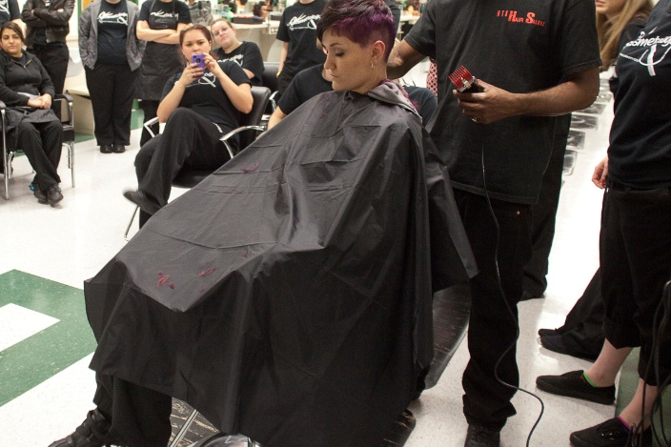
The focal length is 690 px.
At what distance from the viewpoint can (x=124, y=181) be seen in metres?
4.55

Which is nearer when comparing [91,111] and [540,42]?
[540,42]

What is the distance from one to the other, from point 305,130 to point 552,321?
166cm

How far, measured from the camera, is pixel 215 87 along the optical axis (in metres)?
3.53

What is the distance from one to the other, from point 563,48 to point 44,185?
326cm

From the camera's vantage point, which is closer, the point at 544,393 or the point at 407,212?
the point at 407,212

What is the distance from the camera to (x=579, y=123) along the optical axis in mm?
7273

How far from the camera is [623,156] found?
1.92 meters

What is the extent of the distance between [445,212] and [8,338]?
175 centimetres

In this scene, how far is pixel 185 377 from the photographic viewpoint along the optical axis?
4.72 feet

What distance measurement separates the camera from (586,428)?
2248mm

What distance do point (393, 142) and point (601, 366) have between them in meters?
1.24

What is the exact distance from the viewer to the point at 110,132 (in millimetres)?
5283

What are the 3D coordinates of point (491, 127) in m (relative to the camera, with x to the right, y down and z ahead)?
(0.38, -0.24, 1.76)

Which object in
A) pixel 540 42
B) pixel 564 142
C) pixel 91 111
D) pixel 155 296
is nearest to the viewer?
pixel 155 296

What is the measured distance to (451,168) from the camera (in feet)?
5.97

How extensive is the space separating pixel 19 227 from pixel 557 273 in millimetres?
2783

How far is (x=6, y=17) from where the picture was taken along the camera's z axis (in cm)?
477

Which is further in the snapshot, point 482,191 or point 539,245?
point 539,245

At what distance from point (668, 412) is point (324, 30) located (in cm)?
167

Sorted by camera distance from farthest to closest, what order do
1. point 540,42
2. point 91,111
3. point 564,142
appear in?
point 91,111 > point 564,142 > point 540,42

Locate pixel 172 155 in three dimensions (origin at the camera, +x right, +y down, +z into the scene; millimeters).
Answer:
(-753, -312, 3068)

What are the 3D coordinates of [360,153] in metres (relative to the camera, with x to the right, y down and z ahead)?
(0.05, -0.17, 1.61)
